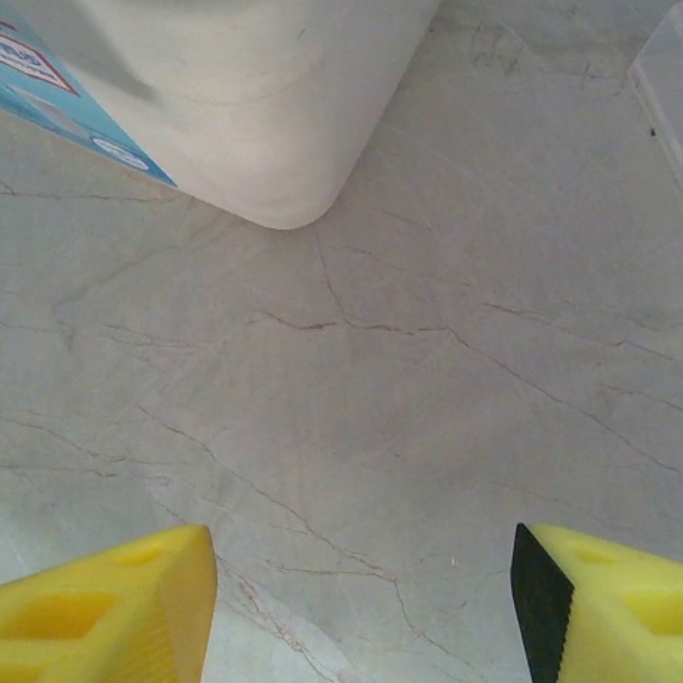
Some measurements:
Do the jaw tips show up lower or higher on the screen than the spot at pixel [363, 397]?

lower

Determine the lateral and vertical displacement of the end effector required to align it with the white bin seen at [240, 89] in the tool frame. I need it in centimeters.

left: 2.2 centimeters, up: 6.6 centimeters

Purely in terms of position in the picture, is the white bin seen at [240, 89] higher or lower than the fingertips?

higher

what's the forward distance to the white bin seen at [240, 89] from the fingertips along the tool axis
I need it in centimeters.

4.3 centimeters

